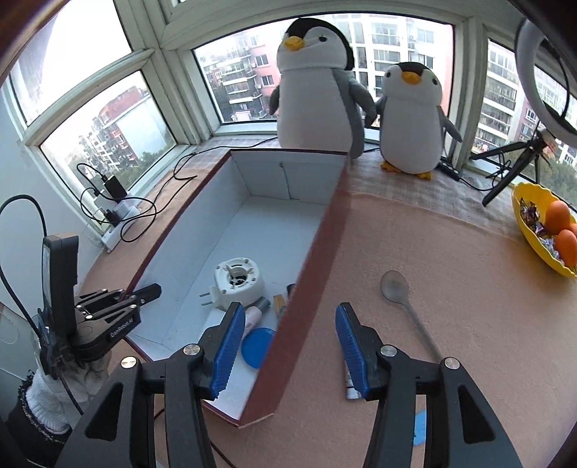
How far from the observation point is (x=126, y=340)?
17.4 centimetres

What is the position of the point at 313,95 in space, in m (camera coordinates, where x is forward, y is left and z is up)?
(0.313, -0.041, 0.265)

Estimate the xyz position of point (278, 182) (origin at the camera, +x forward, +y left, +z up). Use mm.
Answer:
(351, 18, 110)

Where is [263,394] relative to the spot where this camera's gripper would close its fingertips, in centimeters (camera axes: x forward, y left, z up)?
(2.3, 2.2, -8.0)

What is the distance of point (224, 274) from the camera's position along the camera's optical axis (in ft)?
0.835

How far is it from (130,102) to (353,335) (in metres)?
0.732

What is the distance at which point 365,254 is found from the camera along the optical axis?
0.290 meters

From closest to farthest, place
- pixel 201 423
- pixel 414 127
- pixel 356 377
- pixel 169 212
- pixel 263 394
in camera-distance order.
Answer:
pixel 201 423 → pixel 356 377 → pixel 263 394 → pixel 414 127 → pixel 169 212

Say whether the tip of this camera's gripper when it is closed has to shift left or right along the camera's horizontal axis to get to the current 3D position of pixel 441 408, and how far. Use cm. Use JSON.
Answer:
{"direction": "right", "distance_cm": 4.9}

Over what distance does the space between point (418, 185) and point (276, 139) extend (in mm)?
362

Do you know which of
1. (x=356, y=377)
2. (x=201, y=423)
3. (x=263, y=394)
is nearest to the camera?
(x=201, y=423)

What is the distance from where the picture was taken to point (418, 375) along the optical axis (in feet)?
0.204

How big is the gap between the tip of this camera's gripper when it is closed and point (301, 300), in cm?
6.1

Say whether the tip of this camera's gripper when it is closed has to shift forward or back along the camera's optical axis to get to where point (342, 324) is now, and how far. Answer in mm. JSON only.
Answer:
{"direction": "back", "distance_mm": 28}

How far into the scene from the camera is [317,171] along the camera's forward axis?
301mm

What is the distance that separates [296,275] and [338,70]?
0.340 m

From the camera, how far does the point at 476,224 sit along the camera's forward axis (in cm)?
27.6

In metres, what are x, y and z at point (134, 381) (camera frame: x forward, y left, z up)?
(0.053, 0.053, -0.045)

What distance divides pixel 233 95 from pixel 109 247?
20.86 inches

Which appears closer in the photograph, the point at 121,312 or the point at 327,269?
the point at 121,312

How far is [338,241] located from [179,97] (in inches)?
24.22

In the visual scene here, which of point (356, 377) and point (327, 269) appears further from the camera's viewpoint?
point (327, 269)

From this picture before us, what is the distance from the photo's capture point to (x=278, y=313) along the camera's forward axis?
0.855 ft

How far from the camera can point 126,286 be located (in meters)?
0.344

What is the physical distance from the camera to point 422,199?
326 mm

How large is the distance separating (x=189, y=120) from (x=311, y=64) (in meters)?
0.454

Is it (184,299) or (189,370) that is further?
(184,299)
